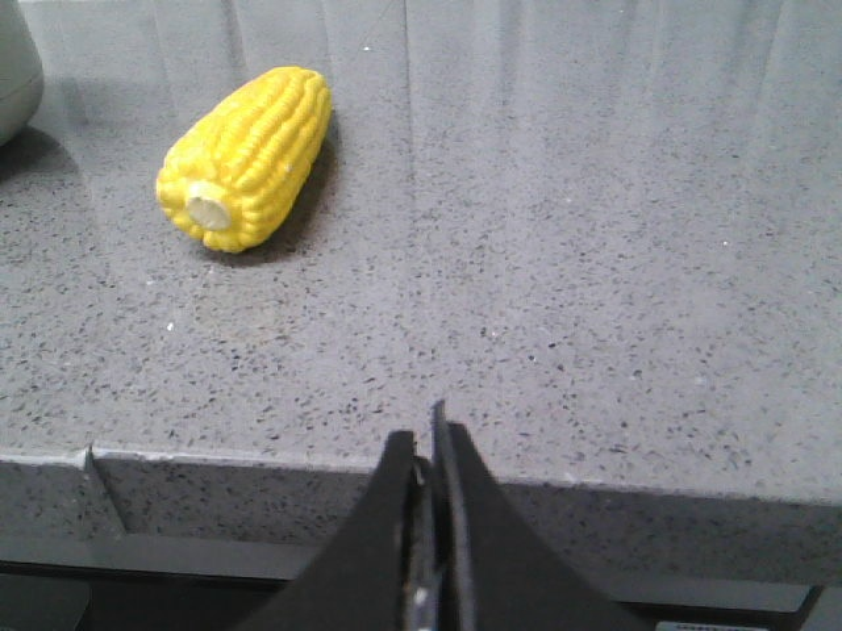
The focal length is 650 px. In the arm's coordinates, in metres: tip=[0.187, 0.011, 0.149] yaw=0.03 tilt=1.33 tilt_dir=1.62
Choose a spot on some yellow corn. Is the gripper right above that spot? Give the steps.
Yellow corn: pixel (232, 176)
Going straight down, the gripper lands at: (445, 623)
Error right in the image ≈ -0.074 m
Error up in the image ≈ 0.151 m
Image right, in the arm's axes = (cos(yaw), sin(yaw)) = (cos(0.03), sin(0.03)) = (1.000, 0.030)
Image up, in the arm's axes = (-sin(yaw), cos(yaw)) = (-0.030, 1.000)
Move = error right × image right + error up × image up = -0.074 × (1.000, 0.030) + 0.151 × (-0.030, 1.000) = (-0.079, 0.149) m
Target = tip + move = (0.187, 0.011) + (-0.079, 0.149) = (0.108, 0.160) m
Distance to move = √((-0.079)² + 0.149²) = 0.169 m
Lined up (within 0.02 m)? 0.169 ≥ 0.02, so no
